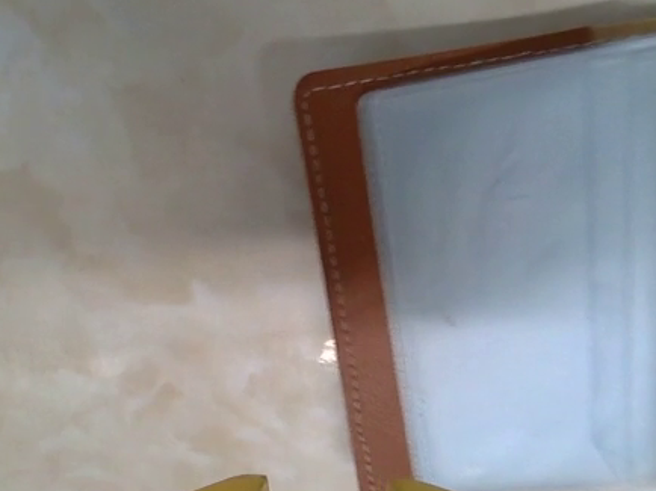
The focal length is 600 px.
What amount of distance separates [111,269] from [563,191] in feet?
0.350

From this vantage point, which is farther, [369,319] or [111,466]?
[111,466]

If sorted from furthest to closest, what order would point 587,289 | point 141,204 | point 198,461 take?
point 198,461 → point 141,204 → point 587,289

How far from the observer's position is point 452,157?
0.390ft

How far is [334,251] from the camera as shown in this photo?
13.4cm

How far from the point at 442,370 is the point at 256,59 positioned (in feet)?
0.257

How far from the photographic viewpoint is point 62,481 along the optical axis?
173mm

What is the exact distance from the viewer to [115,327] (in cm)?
15.4

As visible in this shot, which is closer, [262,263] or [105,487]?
[262,263]

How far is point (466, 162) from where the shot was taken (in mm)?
118

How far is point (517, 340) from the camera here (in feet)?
0.403

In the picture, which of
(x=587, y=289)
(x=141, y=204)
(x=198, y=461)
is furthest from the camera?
(x=198, y=461)

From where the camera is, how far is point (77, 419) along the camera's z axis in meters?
0.165

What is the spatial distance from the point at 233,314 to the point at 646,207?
9.4 cm

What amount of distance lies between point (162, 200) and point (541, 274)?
0.087m

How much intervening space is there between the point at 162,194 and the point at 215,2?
0.144ft

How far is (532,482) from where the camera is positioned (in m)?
0.133

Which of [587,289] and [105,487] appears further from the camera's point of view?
[105,487]

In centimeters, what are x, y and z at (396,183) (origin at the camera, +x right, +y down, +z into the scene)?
(1.4, -1.3, 12.5)

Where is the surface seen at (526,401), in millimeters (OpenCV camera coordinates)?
(43, 33, 126)

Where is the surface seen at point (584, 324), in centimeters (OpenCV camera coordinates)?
(5.2, 1.6, 12.0)

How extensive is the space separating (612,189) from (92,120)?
0.112 meters

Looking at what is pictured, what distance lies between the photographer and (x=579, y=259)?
116mm
